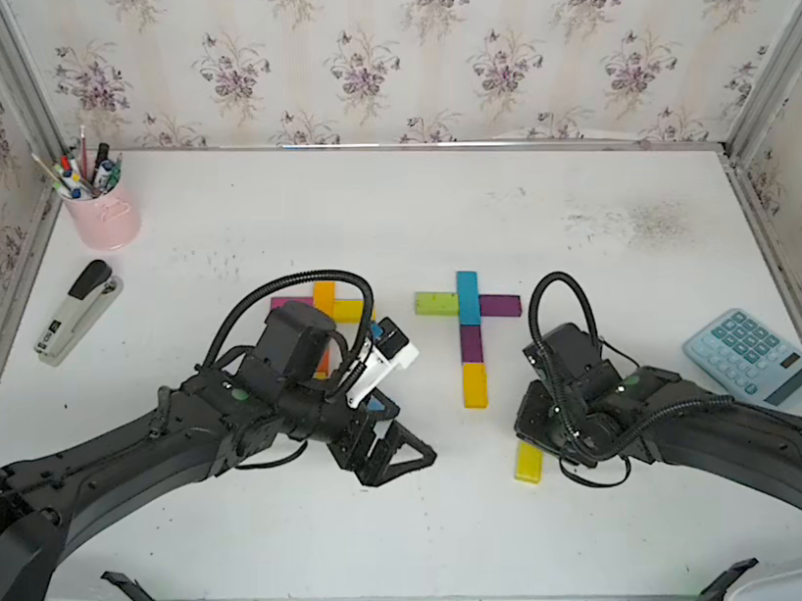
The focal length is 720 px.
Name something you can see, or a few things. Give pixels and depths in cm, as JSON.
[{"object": "teal wooden block", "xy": [467, 283], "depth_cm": 105.7}, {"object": "pink metal pen bucket", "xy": [112, 220], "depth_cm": 104.7}]
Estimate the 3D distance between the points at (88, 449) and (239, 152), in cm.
80.1
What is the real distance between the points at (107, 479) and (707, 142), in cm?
115.0
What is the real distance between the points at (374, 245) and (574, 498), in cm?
45.5
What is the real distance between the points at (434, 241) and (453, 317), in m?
0.134
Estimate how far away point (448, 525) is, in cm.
84.3
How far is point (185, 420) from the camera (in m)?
0.580
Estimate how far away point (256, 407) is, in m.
0.630
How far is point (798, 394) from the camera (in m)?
0.911
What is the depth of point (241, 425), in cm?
60.5
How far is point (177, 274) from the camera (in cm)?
108.6
